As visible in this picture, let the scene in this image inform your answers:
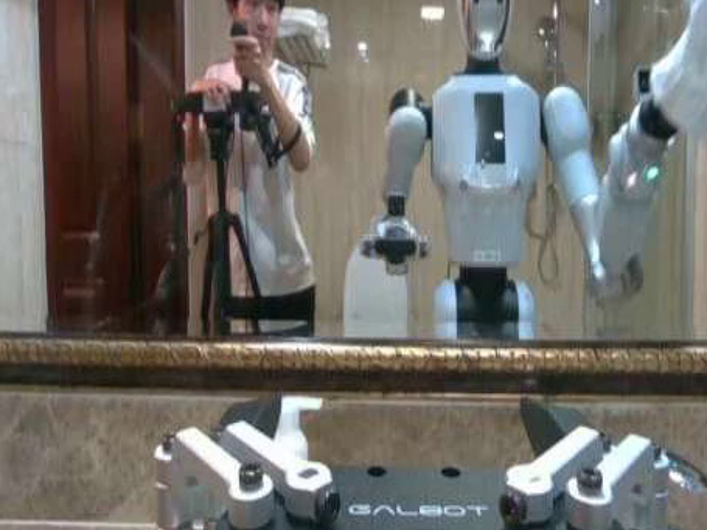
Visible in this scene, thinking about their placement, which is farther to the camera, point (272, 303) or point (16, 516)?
point (272, 303)

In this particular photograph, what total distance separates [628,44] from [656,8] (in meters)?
0.169

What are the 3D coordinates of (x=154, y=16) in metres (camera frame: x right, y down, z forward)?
(-0.743, -0.698, 1.880)

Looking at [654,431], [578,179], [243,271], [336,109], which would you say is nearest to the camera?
[654,431]

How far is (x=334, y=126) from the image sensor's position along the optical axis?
2721mm

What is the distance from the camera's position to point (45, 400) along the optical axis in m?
0.621

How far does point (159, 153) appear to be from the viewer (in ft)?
6.235

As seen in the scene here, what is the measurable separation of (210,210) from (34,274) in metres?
0.499

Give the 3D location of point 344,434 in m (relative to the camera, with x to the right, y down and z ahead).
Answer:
(-0.011, 0.148, 0.592)

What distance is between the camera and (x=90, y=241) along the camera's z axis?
1.895m

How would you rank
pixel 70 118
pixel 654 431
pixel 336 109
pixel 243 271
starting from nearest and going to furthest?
pixel 654 431 < pixel 243 271 < pixel 70 118 < pixel 336 109

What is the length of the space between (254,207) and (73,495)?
1000mm

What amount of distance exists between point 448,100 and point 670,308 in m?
1.658

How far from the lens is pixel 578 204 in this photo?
108.5cm

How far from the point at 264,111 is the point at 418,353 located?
3.152 feet

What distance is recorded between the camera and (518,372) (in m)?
0.568

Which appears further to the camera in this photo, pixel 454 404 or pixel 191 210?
pixel 191 210

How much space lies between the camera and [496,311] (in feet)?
3.849

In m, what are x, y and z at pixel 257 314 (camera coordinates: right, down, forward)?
(-0.298, 0.115, 1.578)

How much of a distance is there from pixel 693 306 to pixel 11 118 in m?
2.411

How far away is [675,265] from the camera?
217.8 cm

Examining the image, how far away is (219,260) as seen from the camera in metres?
1.533

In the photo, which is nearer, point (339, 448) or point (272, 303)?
point (339, 448)
